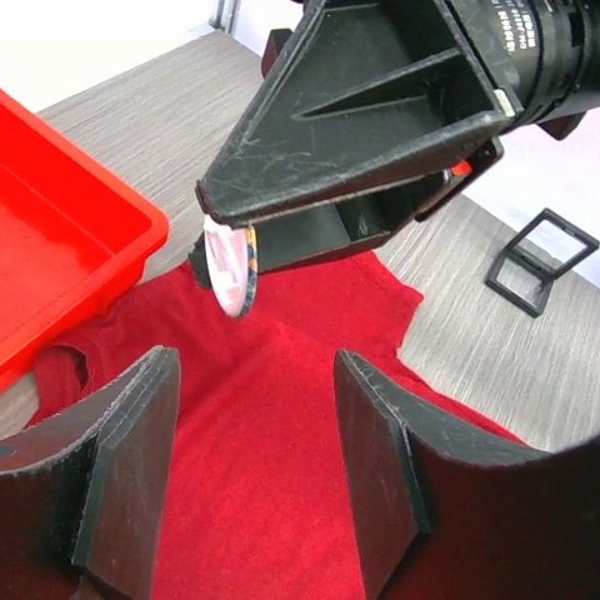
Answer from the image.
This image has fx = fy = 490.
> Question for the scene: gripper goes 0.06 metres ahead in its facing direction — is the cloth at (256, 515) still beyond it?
no
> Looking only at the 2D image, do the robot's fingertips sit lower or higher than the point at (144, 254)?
lower
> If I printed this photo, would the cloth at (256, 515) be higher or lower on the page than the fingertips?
lower
